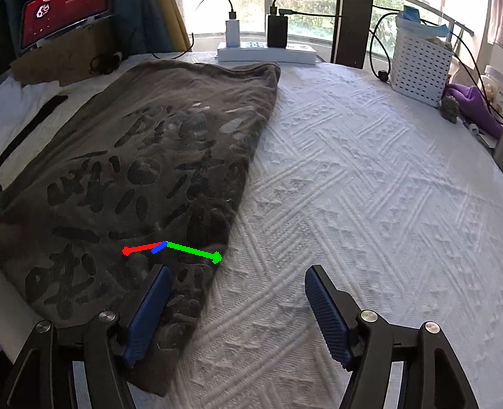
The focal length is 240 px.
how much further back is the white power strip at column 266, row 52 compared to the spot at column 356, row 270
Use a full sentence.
The extra depth of the white power strip at column 266, row 52 over the spot at column 356, row 270 is 9.4 inches.
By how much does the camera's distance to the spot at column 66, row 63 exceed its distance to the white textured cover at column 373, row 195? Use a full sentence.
The camera's distance to the spot at column 66, row 63 is greater than its distance to the white textured cover at column 373, row 195 by 6.6 inches.
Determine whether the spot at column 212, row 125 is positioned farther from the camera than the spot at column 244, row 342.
yes
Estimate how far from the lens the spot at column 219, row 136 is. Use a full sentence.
By my estimate, the spot at column 219, row 136 is 7.1 inches from the camera.
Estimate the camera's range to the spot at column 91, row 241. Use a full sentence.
Seen from the camera, the spot at column 91, row 241 lies at a depth of 5.2 inches.
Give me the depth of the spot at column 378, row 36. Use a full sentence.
Relative to the camera, the spot at column 378, row 36 sits at a depth of 51.4 inches.
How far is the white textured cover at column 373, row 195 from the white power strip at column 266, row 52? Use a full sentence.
A straight line from the white textured cover at column 373, row 195 to the white power strip at column 266, row 52 would be 13.6 inches long.
